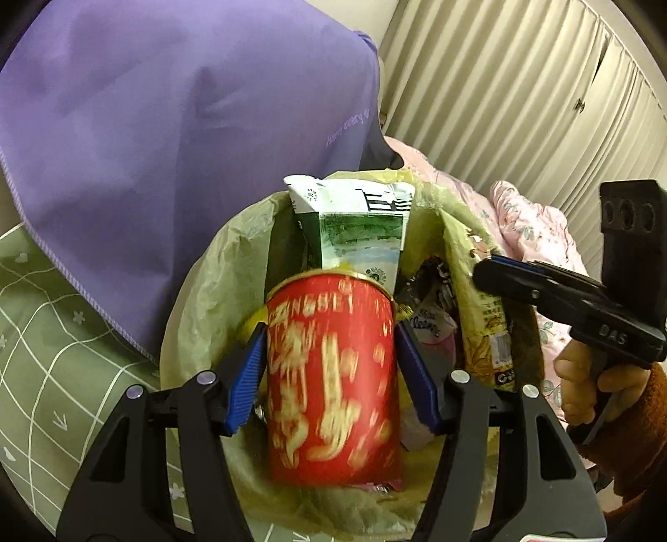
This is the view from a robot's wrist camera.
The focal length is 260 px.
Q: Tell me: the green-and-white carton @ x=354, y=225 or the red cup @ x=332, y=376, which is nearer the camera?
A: The red cup.
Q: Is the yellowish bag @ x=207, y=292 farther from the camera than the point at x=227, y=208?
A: No.
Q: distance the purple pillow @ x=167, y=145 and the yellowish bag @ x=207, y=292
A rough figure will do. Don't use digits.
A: Ten centimetres.
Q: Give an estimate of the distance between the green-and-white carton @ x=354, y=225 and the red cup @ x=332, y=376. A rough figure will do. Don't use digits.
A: Eight centimetres.
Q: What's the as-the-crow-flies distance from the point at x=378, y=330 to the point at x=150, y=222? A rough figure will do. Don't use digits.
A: Fifteen centimetres.
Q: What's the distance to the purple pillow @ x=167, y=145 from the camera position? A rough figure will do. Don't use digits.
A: Thirteen centimetres.
